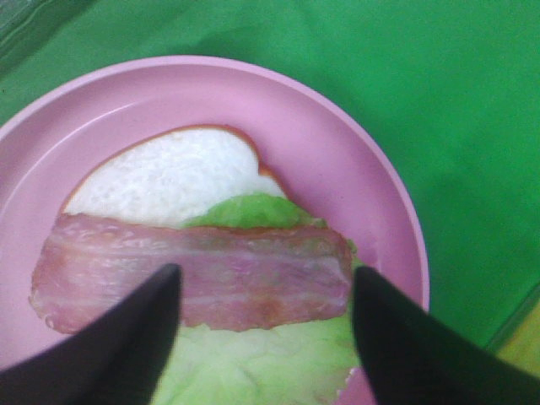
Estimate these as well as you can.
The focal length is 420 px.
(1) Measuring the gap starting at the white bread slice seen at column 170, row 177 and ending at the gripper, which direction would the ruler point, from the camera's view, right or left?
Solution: Right.
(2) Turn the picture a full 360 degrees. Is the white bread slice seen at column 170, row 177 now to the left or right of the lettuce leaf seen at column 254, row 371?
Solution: Left.
